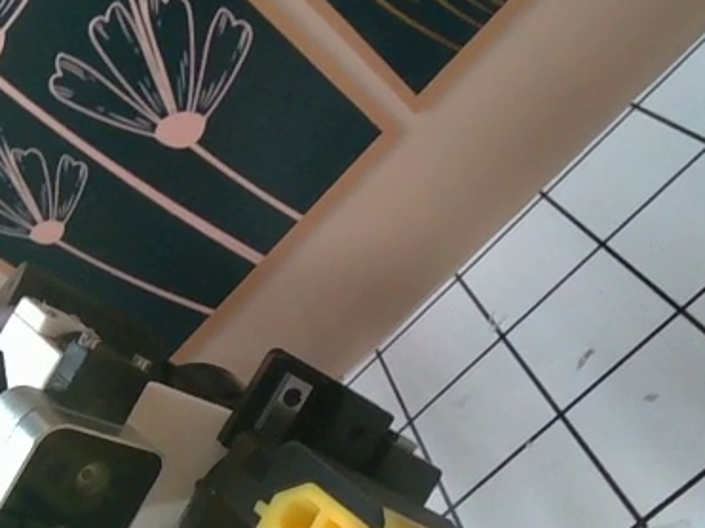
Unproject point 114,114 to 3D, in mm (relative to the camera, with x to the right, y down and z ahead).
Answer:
(-196, -122, 629)

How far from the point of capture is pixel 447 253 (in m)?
0.746

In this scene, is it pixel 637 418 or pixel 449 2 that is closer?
pixel 637 418

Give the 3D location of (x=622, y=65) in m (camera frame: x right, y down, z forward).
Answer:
(0.240, -0.175, 0.692)

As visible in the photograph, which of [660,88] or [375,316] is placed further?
[375,316]

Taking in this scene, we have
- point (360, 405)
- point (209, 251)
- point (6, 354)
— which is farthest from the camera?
point (209, 251)

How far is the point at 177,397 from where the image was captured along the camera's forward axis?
0.705 ft

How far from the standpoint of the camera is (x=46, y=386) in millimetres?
186

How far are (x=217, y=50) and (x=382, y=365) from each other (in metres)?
0.301

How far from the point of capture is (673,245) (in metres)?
0.514

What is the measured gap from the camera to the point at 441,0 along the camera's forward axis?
2.131 ft

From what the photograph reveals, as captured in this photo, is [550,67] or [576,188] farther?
[550,67]

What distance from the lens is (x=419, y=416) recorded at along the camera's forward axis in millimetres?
594

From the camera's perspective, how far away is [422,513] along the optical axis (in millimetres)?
192

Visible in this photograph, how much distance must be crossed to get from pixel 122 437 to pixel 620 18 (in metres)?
0.635

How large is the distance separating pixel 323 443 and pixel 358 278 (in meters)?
0.517

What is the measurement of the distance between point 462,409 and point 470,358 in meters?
0.046

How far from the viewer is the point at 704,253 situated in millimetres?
492

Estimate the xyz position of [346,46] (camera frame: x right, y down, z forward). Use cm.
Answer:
(-0.5, -18.0, 64.8)

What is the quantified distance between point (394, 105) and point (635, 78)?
0.205 meters

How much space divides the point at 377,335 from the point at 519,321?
0.172 meters

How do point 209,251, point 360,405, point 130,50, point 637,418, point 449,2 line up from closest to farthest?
point 360,405
point 637,418
point 130,50
point 449,2
point 209,251

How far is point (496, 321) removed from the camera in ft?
1.958
